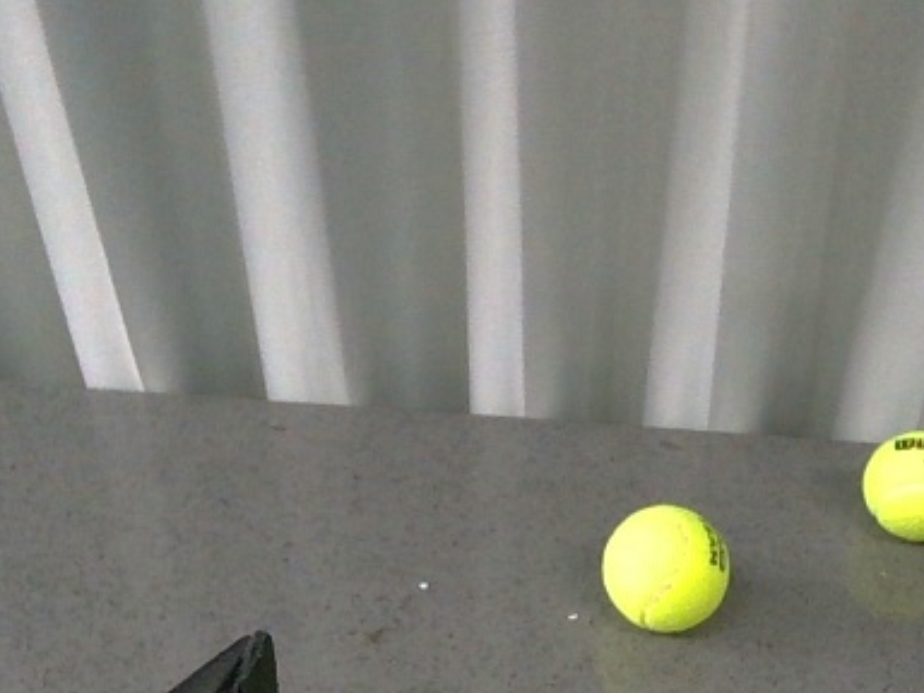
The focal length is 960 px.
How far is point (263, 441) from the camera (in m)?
0.678
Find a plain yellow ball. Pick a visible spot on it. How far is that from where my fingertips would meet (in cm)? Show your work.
Where the fingertips would meet: pixel (658, 675), depth ≈ 10.2 cm
Plain yellow ball: pixel (920, 472), depth ≈ 58.1 cm
Ahead = object depth - fingertip depth = 58.1 - 10.2 = 47.9 cm
Right of the fingertips ≈ 20.1 cm
Down from the fingertips ≈ -2.2 cm
Straight-line distance = sqrt(ahead^2 + right^2 + down^2) = sqrt(47.9^2 + 20.1^2 + (-2.2)^2) = 52.0 cm
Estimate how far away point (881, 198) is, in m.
0.637
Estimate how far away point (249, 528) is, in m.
0.587
